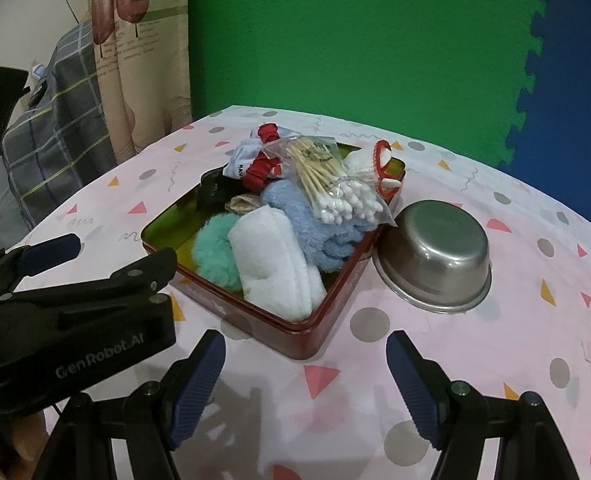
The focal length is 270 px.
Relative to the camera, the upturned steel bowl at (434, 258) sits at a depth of 0.198 m.
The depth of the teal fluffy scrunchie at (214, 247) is 0.228 m.
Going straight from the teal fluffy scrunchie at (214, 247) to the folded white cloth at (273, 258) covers 0.077 m.
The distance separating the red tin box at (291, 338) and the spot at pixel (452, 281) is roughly 0.140 m.
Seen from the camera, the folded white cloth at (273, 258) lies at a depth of 0.177 m.
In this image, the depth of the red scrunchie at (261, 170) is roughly 0.232 m.
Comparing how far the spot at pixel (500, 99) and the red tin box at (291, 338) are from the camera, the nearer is the red tin box at (291, 338).
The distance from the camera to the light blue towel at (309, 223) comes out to 0.175 m.
